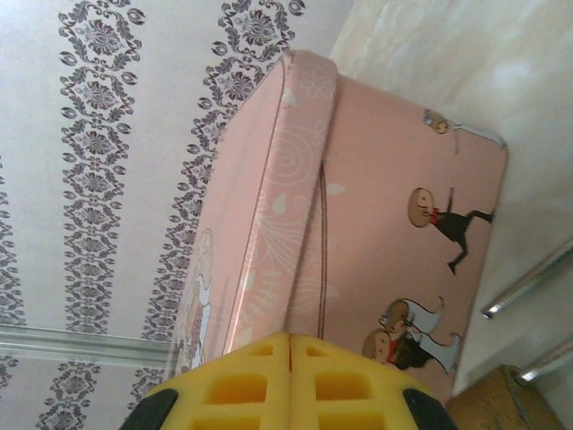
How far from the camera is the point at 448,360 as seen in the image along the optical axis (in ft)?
0.41

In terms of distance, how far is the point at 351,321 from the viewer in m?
0.11

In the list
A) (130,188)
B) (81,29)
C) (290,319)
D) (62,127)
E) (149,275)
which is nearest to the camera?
(290,319)

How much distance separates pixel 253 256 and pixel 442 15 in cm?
16.5

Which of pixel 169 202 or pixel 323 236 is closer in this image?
pixel 323 236

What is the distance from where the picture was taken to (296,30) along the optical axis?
329mm

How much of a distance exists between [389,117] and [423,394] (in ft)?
0.27

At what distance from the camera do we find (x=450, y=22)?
0.17m

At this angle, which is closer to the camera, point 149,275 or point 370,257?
point 370,257

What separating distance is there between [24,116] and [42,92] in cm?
3.9

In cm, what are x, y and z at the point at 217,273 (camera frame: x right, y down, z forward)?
(-2.8, 2.2, 14.0)

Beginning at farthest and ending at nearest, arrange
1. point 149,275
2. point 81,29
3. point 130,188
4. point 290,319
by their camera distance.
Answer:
point 149,275 > point 130,188 > point 81,29 > point 290,319

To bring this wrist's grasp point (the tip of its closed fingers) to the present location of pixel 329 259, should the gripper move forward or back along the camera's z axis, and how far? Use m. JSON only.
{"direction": "forward", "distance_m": 0.018}

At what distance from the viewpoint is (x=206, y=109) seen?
0.38 m

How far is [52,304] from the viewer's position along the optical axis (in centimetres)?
59.8

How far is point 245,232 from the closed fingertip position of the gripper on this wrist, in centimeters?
3.7

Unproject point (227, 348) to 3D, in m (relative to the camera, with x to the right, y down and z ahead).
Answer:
(-0.017, 0.038, 0.102)

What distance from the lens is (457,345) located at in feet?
0.41

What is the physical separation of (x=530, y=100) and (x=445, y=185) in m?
0.04

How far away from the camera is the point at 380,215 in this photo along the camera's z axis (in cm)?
11.7

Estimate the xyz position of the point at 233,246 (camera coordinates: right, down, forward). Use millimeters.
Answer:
(-18, 10, 121)

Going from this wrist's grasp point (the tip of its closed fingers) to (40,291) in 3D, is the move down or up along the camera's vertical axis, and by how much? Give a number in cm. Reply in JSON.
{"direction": "down", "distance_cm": 8.5}

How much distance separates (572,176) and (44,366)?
79.5cm

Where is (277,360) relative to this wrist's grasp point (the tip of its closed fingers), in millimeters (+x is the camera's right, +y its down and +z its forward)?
(-2, -5, -19)

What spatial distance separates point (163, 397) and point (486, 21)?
0.18m

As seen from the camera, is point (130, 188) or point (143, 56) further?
point (130, 188)

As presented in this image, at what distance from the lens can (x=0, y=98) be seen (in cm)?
35.7
